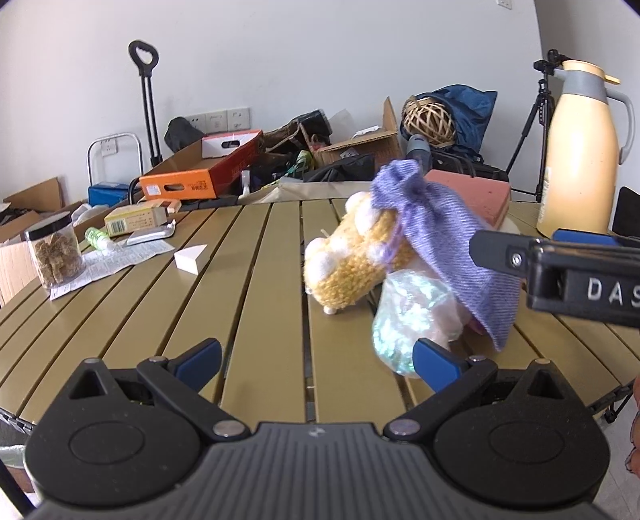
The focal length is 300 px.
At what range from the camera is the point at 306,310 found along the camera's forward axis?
10.48 inches

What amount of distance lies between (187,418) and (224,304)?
8.70 inches

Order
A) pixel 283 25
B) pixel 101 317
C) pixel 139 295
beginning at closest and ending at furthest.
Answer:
pixel 101 317, pixel 139 295, pixel 283 25

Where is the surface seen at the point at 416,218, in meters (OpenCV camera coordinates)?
(0.057, -0.025, 0.170)

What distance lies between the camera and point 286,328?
0.241 meters

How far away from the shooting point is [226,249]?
0.399 metres

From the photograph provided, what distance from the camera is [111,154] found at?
1.015 metres

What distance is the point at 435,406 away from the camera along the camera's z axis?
66 millimetres

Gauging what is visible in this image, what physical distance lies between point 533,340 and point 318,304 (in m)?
0.196

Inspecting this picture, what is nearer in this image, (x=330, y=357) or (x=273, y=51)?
(x=330, y=357)

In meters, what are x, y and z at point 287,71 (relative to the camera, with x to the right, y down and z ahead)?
(-0.123, -0.713, 0.968)

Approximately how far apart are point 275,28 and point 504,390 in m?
1.249

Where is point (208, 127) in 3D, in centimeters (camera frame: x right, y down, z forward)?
(-43.3, -51.9, 103.0)

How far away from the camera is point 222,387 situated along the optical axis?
182 mm

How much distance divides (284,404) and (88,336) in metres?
0.213

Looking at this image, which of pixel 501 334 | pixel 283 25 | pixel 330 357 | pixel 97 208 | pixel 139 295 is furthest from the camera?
pixel 283 25

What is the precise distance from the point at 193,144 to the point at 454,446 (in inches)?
39.85

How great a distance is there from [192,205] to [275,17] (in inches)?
33.02

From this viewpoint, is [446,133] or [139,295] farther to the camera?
[446,133]

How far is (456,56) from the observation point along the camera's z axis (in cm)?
94.9

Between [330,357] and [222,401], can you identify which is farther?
[330,357]

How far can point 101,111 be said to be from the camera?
92.2 centimetres

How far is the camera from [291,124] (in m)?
0.946
